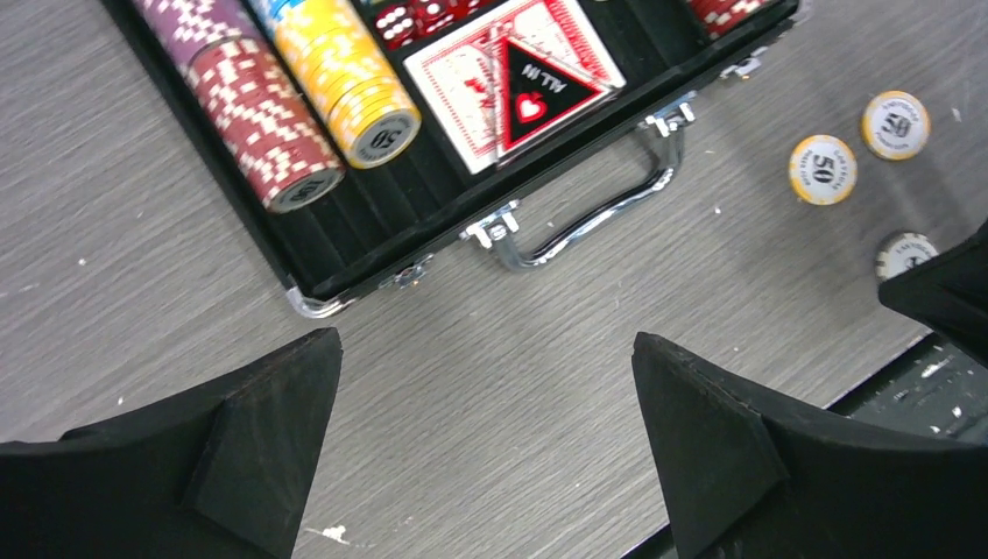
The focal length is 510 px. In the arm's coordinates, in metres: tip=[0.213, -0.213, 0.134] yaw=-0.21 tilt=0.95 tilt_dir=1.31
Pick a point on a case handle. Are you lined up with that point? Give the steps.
Case handle: at (663, 125)
Going straight down, the gripper lands at: (468, 333)
Offset right in the picture ≈ 0.093 m
Offset up in the picture ≈ 0.102 m
Picture right, in the arm's axes = (cos(yaw), sin(yaw)) = (cos(-0.21), sin(-0.21)) = (0.978, -0.208)
Picture up, in the arm's axes = (-sin(yaw), cos(yaw)) = (0.208, 0.978)
Move = offset right · picture right + offset up · picture up = 0.093 · (0.978, -0.208) + 0.102 · (0.208, 0.978) = (0.112, 0.080) m
Goal = tip + move = (0.213, -0.213) + (0.112, 0.080) = (0.325, -0.133) m
Length of the move = √(0.112² + 0.080²) = 0.138 m
Lined up (within 0.02 m)? 0.138 ≥ 0.02, so no
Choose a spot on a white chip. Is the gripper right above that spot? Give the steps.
White chip: at (896, 117)
Going straight down, the gripper lands at: (468, 333)
Offset right in the picture ≈ 0.245 m
Offset up in the picture ≈ 0.125 m
Picture right, in the arm's axes = (cos(yaw), sin(yaw)) = (cos(-0.21), sin(-0.21)) = (0.978, -0.208)
Picture up, in the arm's axes = (-sin(yaw), cos(yaw)) = (0.208, 0.978)
Move = offset right · picture right + offset up · picture up = 0.245 · (0.978, -0.208) + 0.125 · (0.208, 0.978) = (0.266, 0.071) m
Goal = tip + move = (0.213, -0.213) + (0.266, 0.071) = (0.479, -0.142) m
Length of the move = √(0.266² + 0.071²) = 0.275 m
Lined up (within 0.02 m)? 0.275 ≥ 0.02, so no
